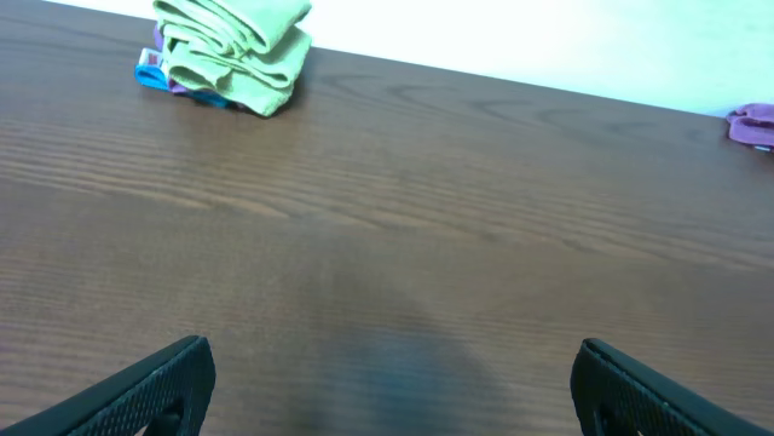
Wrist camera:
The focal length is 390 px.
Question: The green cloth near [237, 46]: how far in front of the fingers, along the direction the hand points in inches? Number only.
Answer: 12.8

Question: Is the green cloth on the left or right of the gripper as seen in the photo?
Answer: left

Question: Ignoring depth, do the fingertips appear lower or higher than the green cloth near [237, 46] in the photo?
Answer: lower

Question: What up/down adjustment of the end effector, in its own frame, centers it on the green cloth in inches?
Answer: up: 2.2

